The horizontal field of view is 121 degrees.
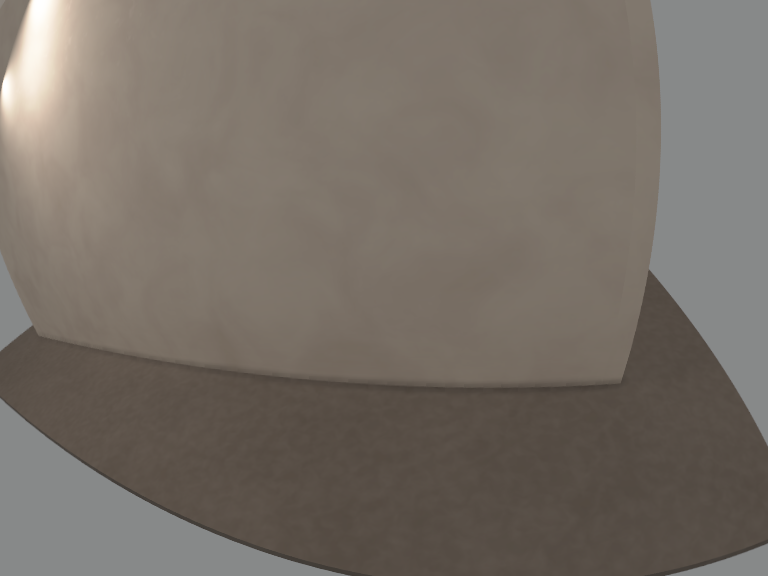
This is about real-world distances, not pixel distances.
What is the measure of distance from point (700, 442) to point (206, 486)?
1.62 meters

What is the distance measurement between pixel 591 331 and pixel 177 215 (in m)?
1.51

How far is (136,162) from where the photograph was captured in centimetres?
112.8

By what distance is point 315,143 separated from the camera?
966 millimetres

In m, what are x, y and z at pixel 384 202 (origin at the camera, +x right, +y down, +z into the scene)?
(0.001, -0.241, 1.008)

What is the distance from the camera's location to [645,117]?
27.92 inches

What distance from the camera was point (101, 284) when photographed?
5.045ft

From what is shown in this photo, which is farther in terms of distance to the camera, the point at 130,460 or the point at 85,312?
the point at 85,312

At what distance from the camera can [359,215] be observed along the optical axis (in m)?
1.04

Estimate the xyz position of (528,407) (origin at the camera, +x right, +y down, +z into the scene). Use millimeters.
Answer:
(490, 405, 1123)

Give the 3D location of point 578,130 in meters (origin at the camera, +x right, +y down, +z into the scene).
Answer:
(0.500, -0.405, 0.783)

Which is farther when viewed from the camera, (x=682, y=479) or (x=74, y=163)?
(x=74, y=163)

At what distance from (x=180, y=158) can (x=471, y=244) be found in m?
1.02

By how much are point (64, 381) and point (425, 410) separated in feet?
7.06

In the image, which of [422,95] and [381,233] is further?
[381,233]

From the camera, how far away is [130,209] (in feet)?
4.08

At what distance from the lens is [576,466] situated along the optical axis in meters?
0.87

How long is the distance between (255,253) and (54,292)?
1.90 m

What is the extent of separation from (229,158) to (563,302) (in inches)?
44.93

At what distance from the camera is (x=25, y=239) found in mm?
1616

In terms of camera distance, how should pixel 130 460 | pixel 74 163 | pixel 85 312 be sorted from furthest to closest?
pixel 85 312
pixel 74 163
pixel 130 460

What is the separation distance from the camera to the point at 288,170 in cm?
102.4

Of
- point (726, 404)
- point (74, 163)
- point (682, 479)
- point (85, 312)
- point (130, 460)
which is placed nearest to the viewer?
point (682, 479)
